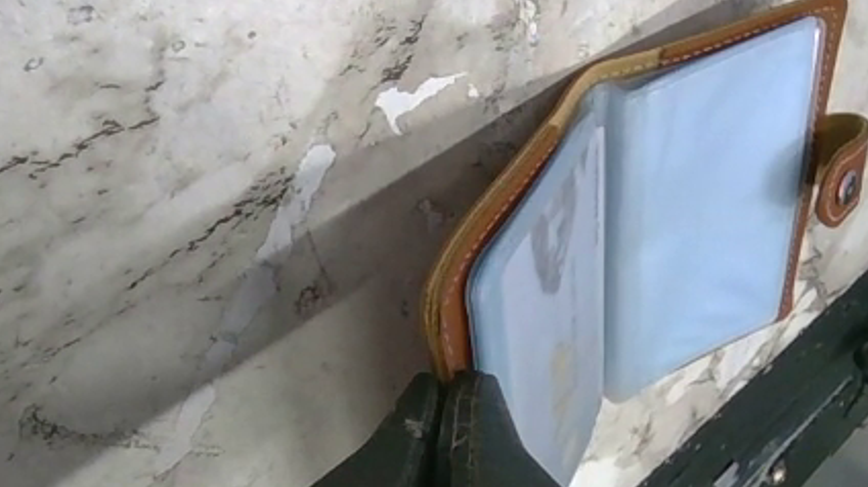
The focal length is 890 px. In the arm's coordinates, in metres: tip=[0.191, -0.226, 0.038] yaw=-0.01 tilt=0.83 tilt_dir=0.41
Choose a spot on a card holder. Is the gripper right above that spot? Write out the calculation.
Card holder: pixel (625, 248)
Spot straight below the gripper: (335, 317)
Gap right in the image ≈ 0.071 m
Gap up in the image ≈ -0.009 m, after correcting for the viewing angle (in raw pixels, the point is above the landing spot)
Image right, in the arm's axes = (cos(yaw), sin(yaw)) = (cos(-0.01), sin(-0.01)) = (1.000, -0.010)
Image up, in the arm's axes = (-sin(yaw), cos(yaw)) = (0.010, 1.000)
Move = gap right × image right + gap up × image up = 0.071 × (1.000, -0.010) + (-0.009) × (0.010, 1.000) = (0.071, -0.010) m
New position = tip + move = (0.191, -0.226) + (0.071, -0.010) = (0.262, -0.236) m
Length of the move = √(0.071² + (-0.010)²) = 0.072 m
Lined up (within 0.02 m)? 0.072 ≥ 0.02, so no
